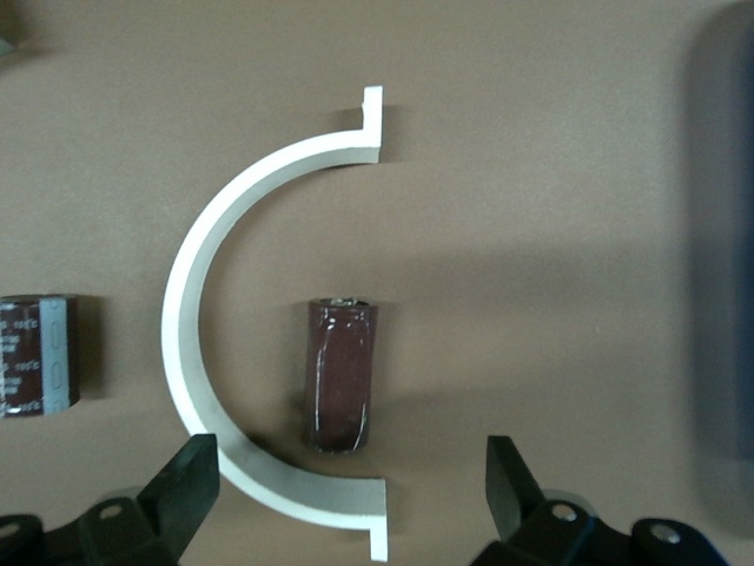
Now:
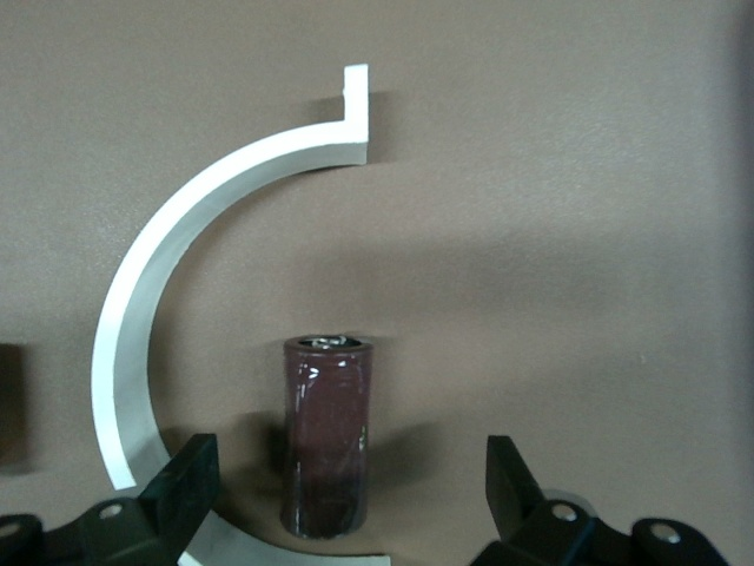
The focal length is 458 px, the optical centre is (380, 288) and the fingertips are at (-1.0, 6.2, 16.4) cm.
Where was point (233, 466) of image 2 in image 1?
[263, 401]
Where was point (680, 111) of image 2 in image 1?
[635, 128]
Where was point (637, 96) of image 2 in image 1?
[600, 115]
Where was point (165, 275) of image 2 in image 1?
[216, 245]
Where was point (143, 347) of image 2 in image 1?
[196, 303]
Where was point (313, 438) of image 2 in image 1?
[329, 374]
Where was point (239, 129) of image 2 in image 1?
[278, 131]
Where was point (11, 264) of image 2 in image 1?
[95, 233]
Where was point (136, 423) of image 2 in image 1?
[191, 360]
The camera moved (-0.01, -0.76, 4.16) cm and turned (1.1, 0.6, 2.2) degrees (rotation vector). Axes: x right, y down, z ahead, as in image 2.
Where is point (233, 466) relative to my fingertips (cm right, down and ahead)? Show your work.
In image 1: (263, 401)
Lens distortion: small
Without the rotation = (263, 401) rotated by (-1.1, -0.6, -2.2) degrees = (262, 415)
Parallax in y = 415 − 466 = -51 px
Pixels from centre = 415 − 288 = 127 px
Depth = (focal length × move down − pixels from centre × move ahead) ÷ parallax = (458 × (-0.76) − 127 × 4.16) ÷ (-51) = (-348.08 − 528.32) ÷ (-51) = -876.4 ÷ (-51) = 17.2 cm
Right of the camera = (x − centre x) × depth ÷ focal length = (233 − 380) × 17.2 ÷ 458 = -5.5 cm
Down from the camera = (y − centre y) × depth ÷ focal length = (466 − 288) × 17.2 ÷ 458 = 6.7 cm
Offset = (right, down, depth) − fingertips = (-5.5, 6.7, 17.2) − (-1.0, 6.2, 16.4) = (-4.5, 0.5, 0.8) cm
Would the fingertips close on that exact spot? maybe
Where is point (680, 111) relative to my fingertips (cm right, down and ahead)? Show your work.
In image 1: (635, 128)
Lens distortion: small
Without the rotation = (635, 128) rotated by (-1.1, -0.6, -2.2) degrees = (621, 129)
Parallax in x = 621 − 680 = -59 px
Pixels from centre = 621 − 380 = 241 px
Depth = (focal length × move right − pixels from centre × move ahead) ÷ parallax = (458 × (-0.01) − 241 × 4.16) ÷ (-59) = (-4.58 − 1002.56) ÷ (-59) = -1007.14 ÷ (-59) = 17.1 cm
Right of the camera = (x − centre x) × depth ÷ focal length = (680 − 380) × 17.1 ÷ 458 = 11.2 cm
Down from the camera = (y − centre y) × depth ÷ focal length = (111 − 288) × 17.1 ÷ 458 = -6.6 cm
Offset = (right, down, depth) − fingertips = (11.2, -6.6, 17.1) − (-1.0, 6.2, 16.4) = (12.2, -12.8, 0.7) cm
Would the fingertips close on that exact spot? no
